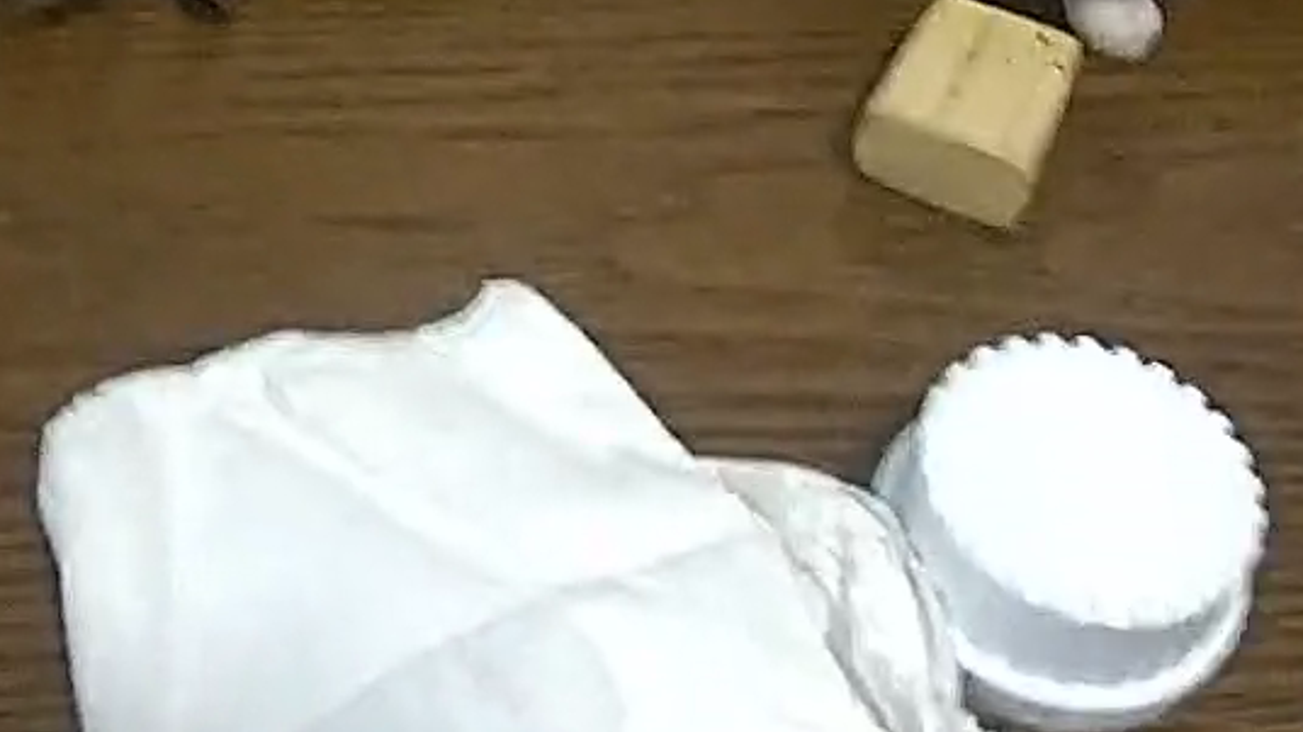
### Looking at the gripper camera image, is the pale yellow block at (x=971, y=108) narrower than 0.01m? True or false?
False

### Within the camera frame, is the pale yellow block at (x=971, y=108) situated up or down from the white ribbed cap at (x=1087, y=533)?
Up

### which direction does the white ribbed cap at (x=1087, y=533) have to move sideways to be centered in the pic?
Left

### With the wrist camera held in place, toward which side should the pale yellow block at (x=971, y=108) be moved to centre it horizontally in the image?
Left

